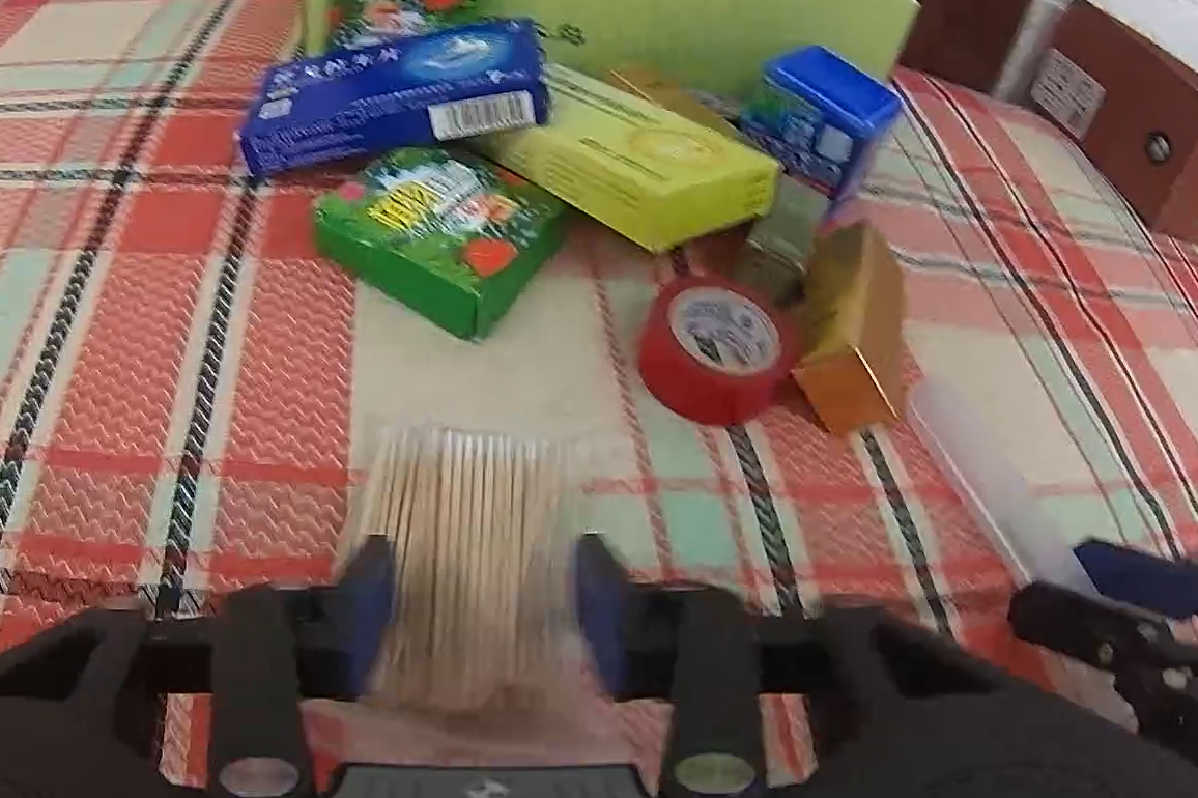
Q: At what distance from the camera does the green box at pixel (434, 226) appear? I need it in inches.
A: 9.2 inches
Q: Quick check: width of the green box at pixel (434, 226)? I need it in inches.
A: 2.6 inches
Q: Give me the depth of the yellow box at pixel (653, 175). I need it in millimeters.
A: 228 millimeters
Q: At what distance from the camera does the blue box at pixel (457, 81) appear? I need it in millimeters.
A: 247 millimeters
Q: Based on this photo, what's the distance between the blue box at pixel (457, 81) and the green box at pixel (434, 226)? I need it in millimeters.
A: 55 millimeters
